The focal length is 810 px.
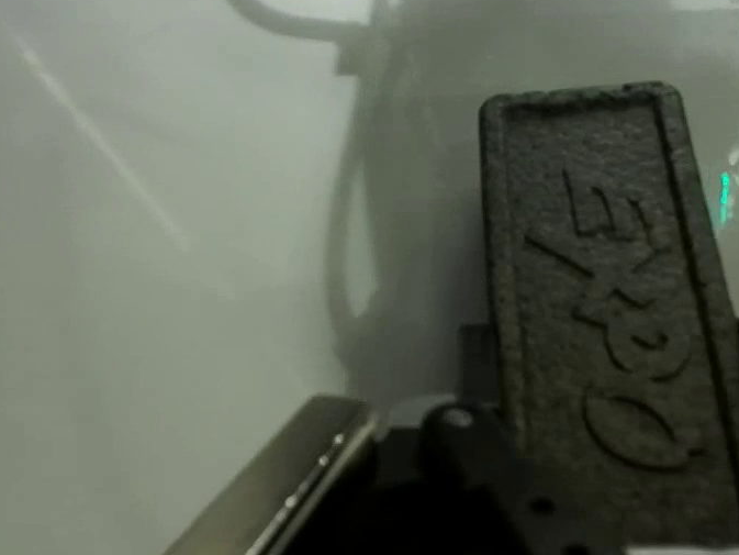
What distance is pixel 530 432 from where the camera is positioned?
142 mm

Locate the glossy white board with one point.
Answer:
[109, 390]

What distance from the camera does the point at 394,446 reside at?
125mm

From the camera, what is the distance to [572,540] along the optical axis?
0.284 ft

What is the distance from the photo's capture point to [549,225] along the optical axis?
0.165 metres

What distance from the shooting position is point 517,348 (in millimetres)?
149

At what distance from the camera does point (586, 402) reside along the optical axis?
0.142m

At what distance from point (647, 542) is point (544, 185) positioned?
3.03 inches

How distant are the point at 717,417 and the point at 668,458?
0.014 meters

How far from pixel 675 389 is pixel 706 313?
0.017 m

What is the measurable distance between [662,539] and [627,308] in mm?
45

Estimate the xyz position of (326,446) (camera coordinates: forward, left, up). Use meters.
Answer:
(0.114, 0.006, -0.024)

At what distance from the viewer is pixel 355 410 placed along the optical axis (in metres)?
0.122

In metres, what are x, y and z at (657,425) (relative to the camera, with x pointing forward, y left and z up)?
(0.139, -0.051, -0.027)

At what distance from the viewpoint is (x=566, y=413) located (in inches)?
5.62
